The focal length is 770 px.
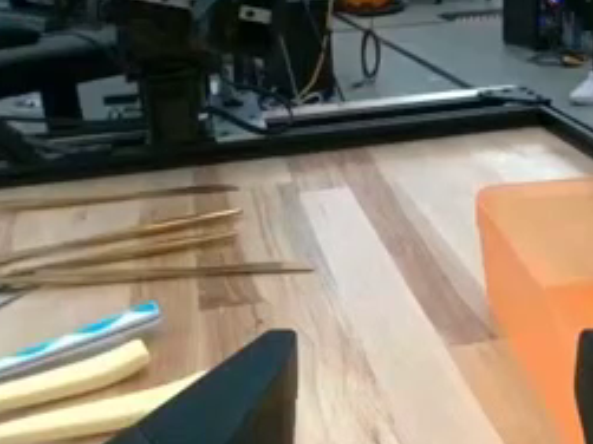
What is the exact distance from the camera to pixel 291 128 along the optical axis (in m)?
0.73

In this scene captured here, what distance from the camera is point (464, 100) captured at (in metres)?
0.78

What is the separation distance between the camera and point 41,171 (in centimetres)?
70.5

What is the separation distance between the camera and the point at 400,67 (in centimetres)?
392.0

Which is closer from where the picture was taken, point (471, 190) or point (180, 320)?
point (180, 320)

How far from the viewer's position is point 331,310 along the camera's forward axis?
433 mm

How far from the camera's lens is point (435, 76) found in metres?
3.74

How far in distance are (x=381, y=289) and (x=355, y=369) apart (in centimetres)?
8.4

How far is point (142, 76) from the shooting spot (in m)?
0.70

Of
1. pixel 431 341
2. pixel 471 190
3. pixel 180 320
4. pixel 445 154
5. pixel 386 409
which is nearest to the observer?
pixel 386 409

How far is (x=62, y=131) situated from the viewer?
0.77m

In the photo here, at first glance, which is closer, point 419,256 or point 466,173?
point 419,256

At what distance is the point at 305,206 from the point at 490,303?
0.20 metres

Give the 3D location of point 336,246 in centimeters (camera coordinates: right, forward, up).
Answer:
(2.8, 50.9, -1.7)

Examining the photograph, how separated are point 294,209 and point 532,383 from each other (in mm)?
270

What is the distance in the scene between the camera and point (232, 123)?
75.0 cm

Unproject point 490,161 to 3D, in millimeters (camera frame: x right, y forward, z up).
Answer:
(166, 641, 51)

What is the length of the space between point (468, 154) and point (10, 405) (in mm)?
433

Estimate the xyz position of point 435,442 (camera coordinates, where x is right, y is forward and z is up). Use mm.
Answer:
(60, 319, -94)

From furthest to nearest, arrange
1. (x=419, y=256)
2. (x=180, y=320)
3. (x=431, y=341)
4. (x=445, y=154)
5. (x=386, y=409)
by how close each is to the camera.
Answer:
(x=445, y=154)
(x=419, y=256)
(x=180, y=320)
(x=431, y=341)
(x=386, y=409)

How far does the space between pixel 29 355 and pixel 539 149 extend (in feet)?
1.50

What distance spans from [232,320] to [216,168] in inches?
11.03

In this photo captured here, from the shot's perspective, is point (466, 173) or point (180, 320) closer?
point (180, 320)
